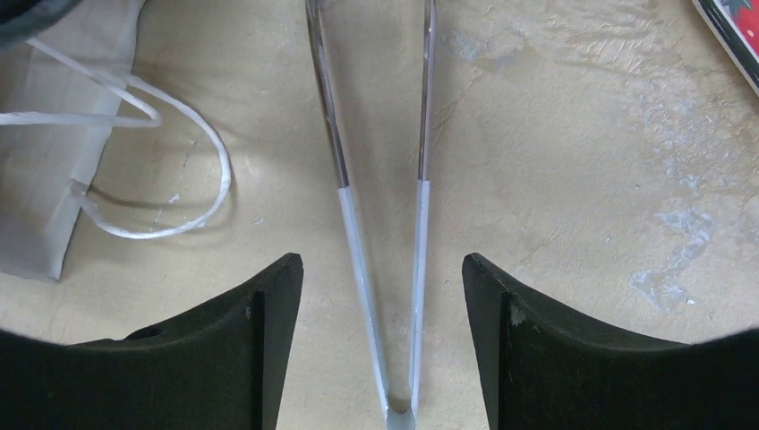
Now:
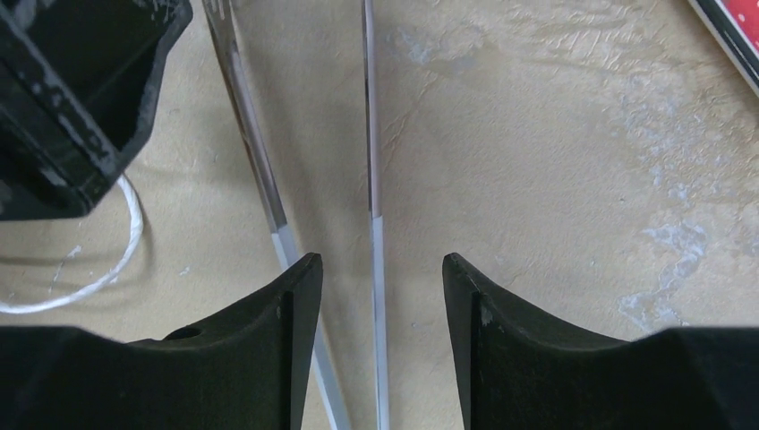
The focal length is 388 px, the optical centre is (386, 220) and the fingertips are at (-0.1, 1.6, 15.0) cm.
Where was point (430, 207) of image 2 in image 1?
[469, 181]
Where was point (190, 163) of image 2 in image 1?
[273, 132]
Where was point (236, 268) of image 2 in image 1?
[302, 221]
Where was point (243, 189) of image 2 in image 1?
[315, 156]
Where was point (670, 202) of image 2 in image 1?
[681, 191]
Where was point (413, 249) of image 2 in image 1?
[452, 216]
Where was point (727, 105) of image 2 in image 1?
[736, 108]
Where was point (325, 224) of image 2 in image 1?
[379, 189]
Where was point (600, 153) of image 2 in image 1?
[619, 144]
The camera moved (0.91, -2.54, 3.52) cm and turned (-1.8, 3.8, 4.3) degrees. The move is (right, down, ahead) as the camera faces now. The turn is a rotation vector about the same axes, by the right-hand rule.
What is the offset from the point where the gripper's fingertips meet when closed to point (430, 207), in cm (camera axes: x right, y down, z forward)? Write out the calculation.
In image 1: (469, 181)
Lens distortion: small
With the camera's turn undone = (469, 181) rotated by (1.8, -3.8, -4.3) degrees = (439, 164)
Disparity in y = 164 − 207 = -43 px
Pixels from centre = 164 − 220 = -56 px
Depth = (focal length × move down − pixels from centre × move ahead) / disparity = (388 × (-2.54) − (-56) × 3.52) / (-43) = (-985.52 − (-197.12)) / (-43) = -788.4 / (-43) = 18.3 cm
Right of the camera = (x − centre x) × depth / focal length = (430 − 386) × 18.3 / 388 = 2.1 cm
Down from the camera = (y − centre y) × depth / focal length = (207 − 220) × 18.3 / 388 = -0.6 cm
From the fingertips = (right, down, depth) − fingertips = (2.1, -0.6, 18.3) − (-0.1, 1.6, 15.0) = (2.2, -2.2, 3.3) cm
Between the fingers? no
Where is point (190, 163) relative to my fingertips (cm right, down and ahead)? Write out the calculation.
In image 1: (273, 132)
Lens distortion: small
With the camera's turn undone = (273, 132) rotated by (1.8, -3.8, -4.3) degrees = (237, 127)
Disparity in x = 237 − 190 = 47 px
Pixels from centre = 237 − 386 = -149 px
Depth = (focal length × move right − pixels from centre × move ahead) / disparity = (388 × 0.91 − (-149) × 3.52) / 47 = (353.08 − (-524.48)) / 47 = 877.56 / 47 = 18.7 cm
Right of the camera ≈ -9.6 cm
Down from the camera ≈ -2.8 cm
From the fingertips = (right, down, depth) − fingertips = (-9.6, -2.8, 18.7) − (-0.1, 1.6, 15.0) = (-9.5, -4.4, 3.7) cm
Between the fingers? no
